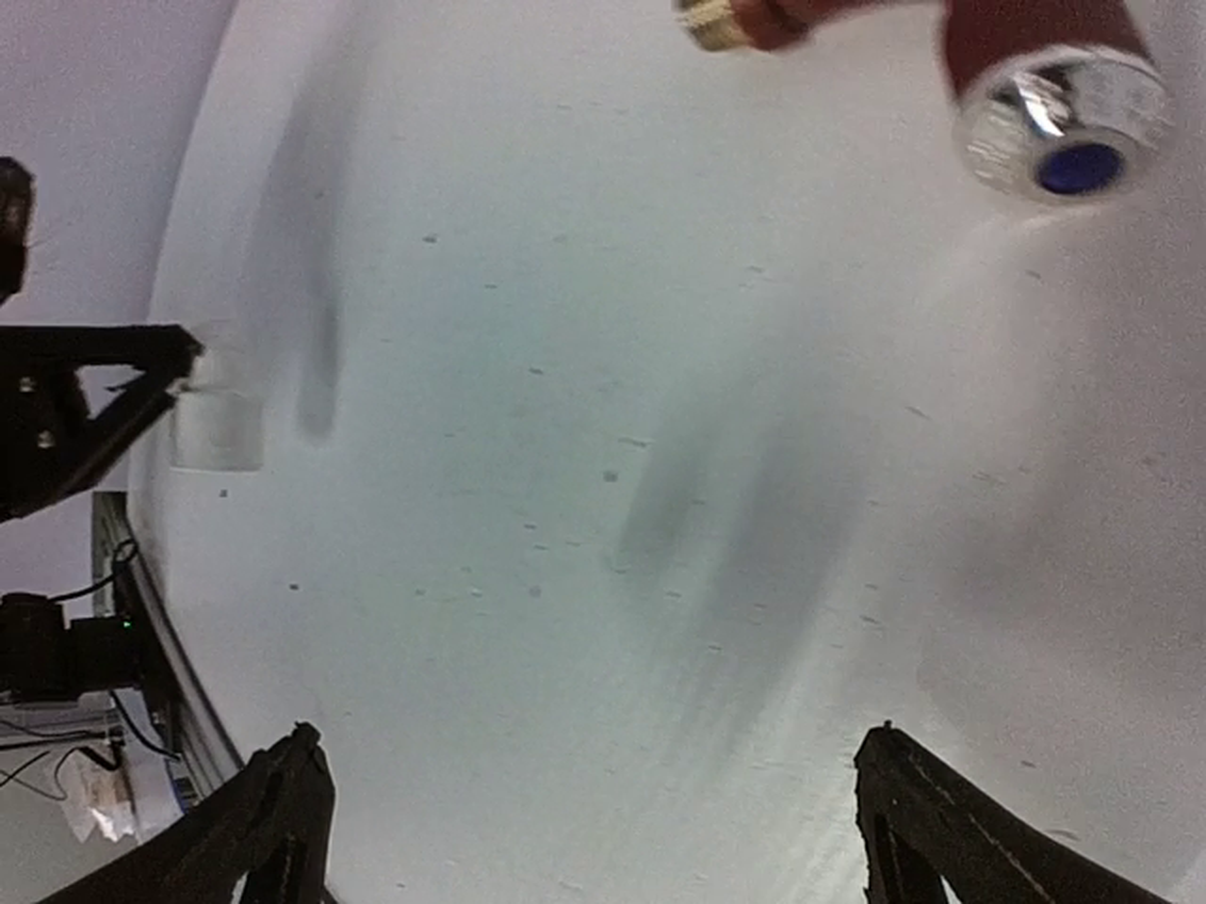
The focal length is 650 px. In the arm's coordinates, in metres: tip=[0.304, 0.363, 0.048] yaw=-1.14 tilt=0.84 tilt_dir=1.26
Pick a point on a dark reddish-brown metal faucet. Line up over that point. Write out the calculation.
Dark reddish-brown metal faucet: pixel (1058, 85)
Where the gripper would land: (745, 697)
Gap right in the image ≈ 0.072 m
Gap up in the image ≈ 0.100 m
Image right, in the arm's axes = (cos(yaw), sin(yaw)) = (cos(-1.14), sin(-1.14)) = (0.418, -0.909)
Image up, in the arm's axes = (-sin(yaw), cos(yaw)) = (0.909, 0.418)
Move = gap right · image right + gap up · image up = 0.072 · (0.418, -0.909) + 0.100 · (0.909, 0.418) = (0.121, -0.024) m
Target = tip + move = (0.304, 0.363) + (0.121, -0.024) = (0.425, 0.339) m
Distance to move = √(0.121² + (-0.024)²) = 0.123 m
Lined up to begin with (within 0.02 m)? 0.123 ≥ 0.02, so no
